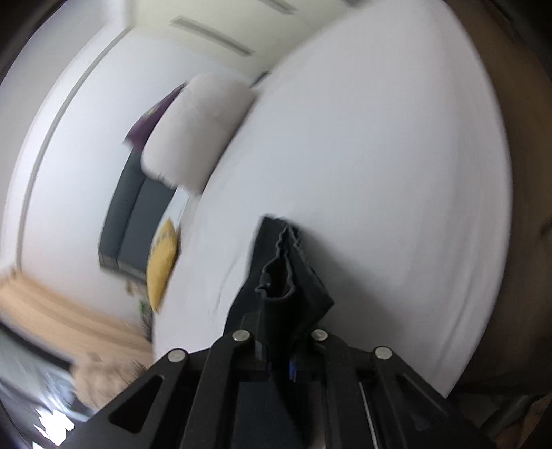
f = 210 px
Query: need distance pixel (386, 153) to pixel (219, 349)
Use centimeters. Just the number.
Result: 22.1
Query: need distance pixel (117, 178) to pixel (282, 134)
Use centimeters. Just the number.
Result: 193.8
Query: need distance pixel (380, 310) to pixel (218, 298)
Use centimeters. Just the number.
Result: 32.7
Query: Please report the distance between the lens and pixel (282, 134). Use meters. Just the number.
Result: 0.433
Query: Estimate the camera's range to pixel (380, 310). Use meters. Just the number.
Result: 0.140
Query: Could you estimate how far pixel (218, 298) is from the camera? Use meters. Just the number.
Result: 0.395
